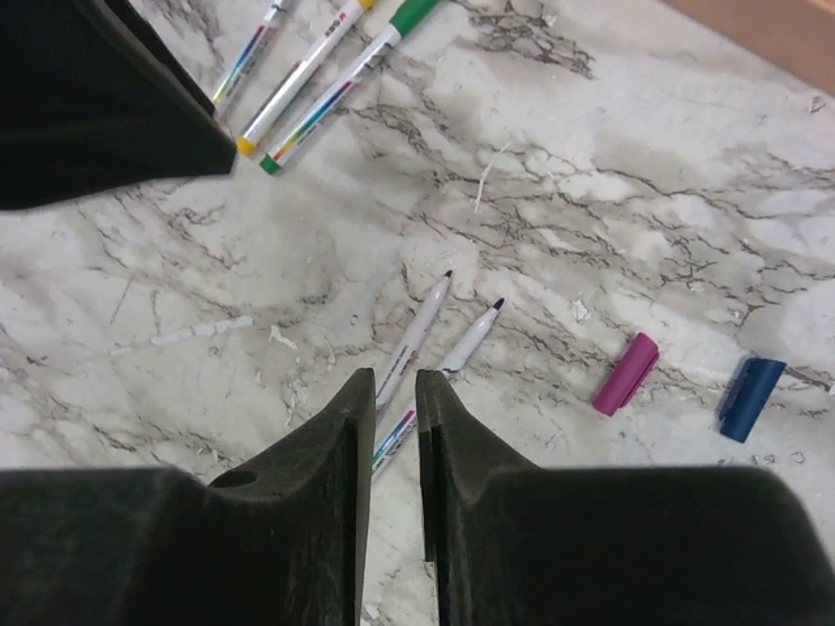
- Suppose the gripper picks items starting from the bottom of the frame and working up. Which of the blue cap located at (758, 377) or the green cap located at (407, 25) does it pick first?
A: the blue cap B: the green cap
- A
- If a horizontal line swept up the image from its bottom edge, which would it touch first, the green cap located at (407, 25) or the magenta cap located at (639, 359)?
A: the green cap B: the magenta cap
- B
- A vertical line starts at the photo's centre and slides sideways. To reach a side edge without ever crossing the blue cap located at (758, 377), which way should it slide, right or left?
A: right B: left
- B
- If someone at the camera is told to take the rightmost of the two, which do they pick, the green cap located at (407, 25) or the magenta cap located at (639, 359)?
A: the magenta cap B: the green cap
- A
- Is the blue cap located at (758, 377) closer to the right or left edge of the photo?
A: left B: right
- B
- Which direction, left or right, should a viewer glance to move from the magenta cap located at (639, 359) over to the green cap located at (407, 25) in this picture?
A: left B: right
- A
